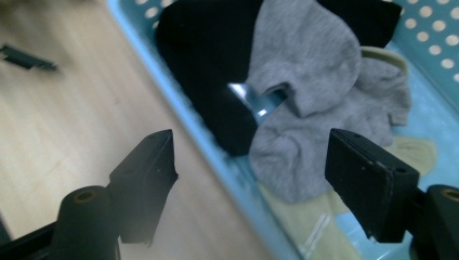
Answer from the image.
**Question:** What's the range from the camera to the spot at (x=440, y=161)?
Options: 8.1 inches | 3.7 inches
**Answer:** 8.1 inches

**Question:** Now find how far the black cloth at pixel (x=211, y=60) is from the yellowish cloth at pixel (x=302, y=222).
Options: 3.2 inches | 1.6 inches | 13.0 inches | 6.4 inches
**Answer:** 6.4 inches

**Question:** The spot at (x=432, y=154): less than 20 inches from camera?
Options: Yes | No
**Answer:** Yes

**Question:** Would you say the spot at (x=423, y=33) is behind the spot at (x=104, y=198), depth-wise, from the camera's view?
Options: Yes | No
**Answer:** Yes

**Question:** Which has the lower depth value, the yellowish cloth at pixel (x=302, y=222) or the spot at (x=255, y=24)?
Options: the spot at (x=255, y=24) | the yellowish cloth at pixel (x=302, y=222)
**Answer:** the yellowish cloth at pixel (x=302, y=222)

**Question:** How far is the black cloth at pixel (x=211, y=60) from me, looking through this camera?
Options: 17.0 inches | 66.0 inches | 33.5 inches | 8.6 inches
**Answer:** 8.6 inches

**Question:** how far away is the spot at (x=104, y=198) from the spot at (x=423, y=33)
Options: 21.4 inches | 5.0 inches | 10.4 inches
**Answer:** 10.4 inches

